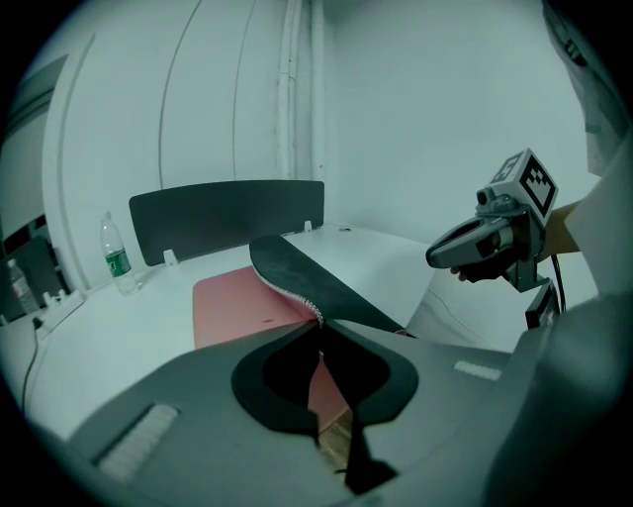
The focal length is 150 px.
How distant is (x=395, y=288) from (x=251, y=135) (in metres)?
0.801

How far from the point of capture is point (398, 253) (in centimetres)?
51.4

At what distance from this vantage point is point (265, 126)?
551 mm

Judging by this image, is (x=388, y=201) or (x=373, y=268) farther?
(x=388, y=201)

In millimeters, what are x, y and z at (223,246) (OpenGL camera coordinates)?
(-363, 20, -509)

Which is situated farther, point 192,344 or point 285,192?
point 285,192

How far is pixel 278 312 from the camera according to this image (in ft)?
0.845

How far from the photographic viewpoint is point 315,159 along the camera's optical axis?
711 mm

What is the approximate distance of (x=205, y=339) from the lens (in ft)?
0.605

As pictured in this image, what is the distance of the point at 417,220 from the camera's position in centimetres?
67.1

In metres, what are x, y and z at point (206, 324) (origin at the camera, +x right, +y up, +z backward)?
(-0.199, -0.129, -0.212)

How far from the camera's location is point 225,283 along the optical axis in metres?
0.328

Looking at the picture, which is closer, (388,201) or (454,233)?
(454,233)

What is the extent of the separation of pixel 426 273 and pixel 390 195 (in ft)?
1.684

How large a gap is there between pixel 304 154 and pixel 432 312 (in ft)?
3.810

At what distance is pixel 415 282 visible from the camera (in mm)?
345

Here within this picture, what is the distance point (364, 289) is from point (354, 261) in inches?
5.56

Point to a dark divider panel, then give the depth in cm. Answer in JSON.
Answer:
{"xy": [228, 217], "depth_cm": 49.0}
